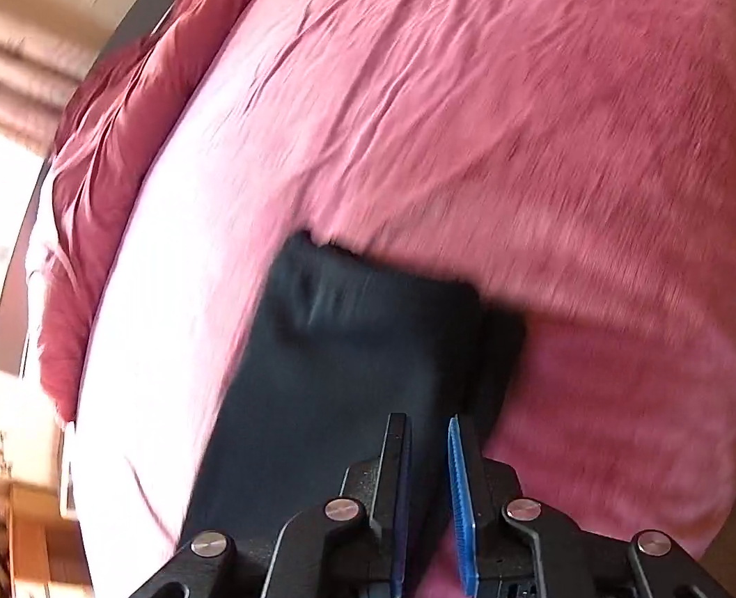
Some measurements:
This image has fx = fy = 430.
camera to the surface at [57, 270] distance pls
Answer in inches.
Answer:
39.0 in
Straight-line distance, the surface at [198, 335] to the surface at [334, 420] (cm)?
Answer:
25.7 cm
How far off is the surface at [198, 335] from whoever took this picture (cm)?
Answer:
38.0 cm
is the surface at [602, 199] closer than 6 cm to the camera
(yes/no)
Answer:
no
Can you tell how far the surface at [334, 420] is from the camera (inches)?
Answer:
6.7 in
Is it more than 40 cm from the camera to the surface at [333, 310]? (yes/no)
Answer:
no
